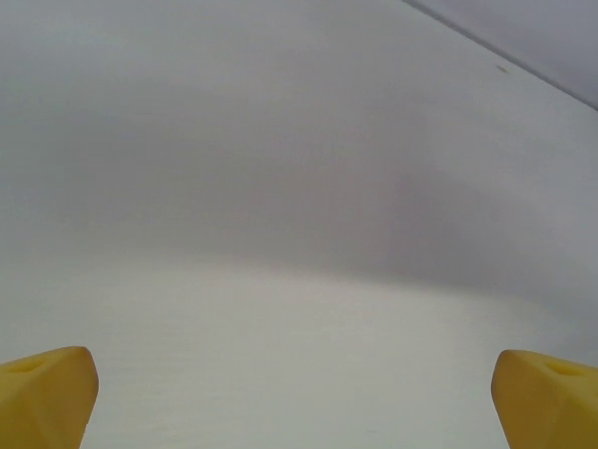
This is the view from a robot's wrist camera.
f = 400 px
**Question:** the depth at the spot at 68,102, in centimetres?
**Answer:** 21.3

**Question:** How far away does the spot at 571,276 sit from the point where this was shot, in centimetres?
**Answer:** 46.2

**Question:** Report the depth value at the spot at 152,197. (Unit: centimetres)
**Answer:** 22.4

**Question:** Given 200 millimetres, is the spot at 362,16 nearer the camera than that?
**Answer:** no

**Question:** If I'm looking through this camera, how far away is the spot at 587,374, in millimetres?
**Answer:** 77

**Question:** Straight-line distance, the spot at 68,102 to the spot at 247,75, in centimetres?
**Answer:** 12.2

